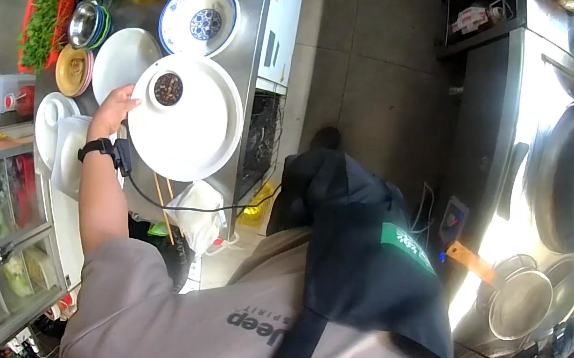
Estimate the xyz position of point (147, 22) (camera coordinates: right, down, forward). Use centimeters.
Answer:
(-35.1, -39.6, 58.4)

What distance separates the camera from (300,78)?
1.344m

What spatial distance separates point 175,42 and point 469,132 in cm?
92.5

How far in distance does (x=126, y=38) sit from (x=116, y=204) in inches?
18.07

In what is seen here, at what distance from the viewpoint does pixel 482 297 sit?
2.316ft

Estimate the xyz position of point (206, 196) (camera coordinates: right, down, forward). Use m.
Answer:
(-0.177, 0.039, 0.620)

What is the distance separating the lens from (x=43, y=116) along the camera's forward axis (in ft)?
2.124

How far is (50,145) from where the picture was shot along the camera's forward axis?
0.658 m

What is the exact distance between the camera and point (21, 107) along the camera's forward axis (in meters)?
1.351

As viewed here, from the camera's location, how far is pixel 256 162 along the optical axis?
1246mm

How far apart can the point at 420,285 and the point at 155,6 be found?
0.794m

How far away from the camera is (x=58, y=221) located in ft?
4.475

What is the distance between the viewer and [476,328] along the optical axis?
2.394ft

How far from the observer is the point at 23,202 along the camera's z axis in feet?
3.800

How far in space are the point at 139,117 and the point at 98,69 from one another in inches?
10.17

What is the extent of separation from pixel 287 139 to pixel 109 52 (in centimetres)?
95.5

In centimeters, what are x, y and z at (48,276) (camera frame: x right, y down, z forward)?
(-162.8, 69.7, 137.8)
